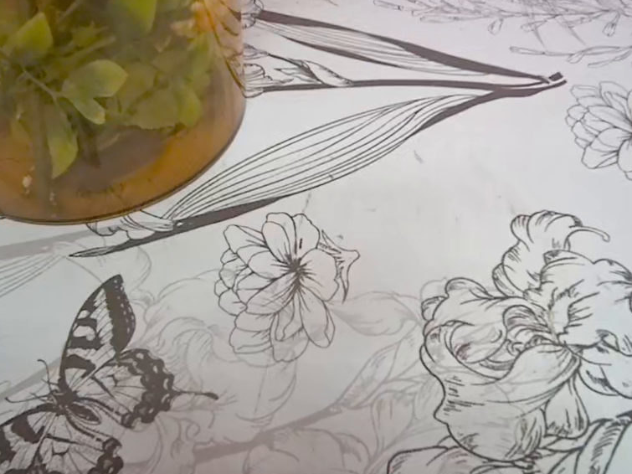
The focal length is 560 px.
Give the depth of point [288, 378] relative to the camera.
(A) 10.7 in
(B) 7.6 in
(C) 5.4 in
(B) 7.6 in
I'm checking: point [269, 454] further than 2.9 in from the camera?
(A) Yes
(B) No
(A) Yes
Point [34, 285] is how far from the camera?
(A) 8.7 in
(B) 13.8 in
(A) 8.7 in
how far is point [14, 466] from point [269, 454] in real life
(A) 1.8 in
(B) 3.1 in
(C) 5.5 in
(B) 3.1 in
